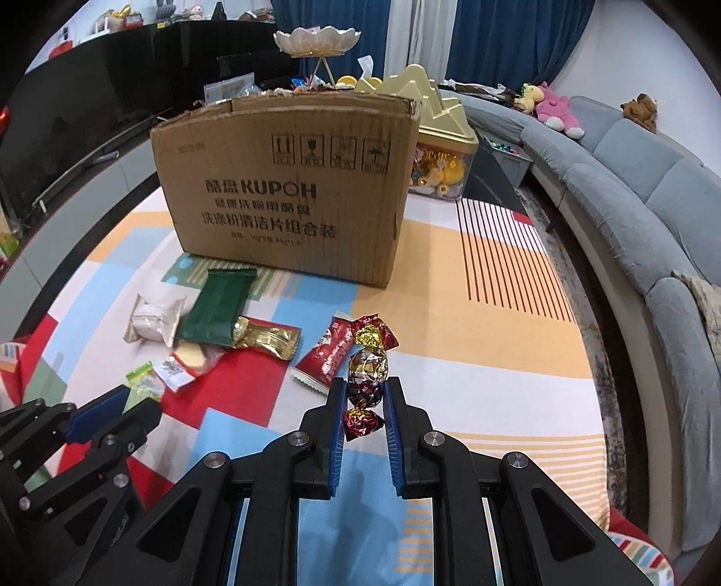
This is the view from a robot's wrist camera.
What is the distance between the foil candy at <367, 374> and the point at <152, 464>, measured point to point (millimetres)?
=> 182
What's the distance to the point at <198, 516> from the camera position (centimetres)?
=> 4.0
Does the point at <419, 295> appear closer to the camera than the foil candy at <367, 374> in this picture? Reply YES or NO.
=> NO
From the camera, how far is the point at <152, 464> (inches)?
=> 5.4
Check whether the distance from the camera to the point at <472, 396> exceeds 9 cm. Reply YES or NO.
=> YES
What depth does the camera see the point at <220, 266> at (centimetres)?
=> 26.5
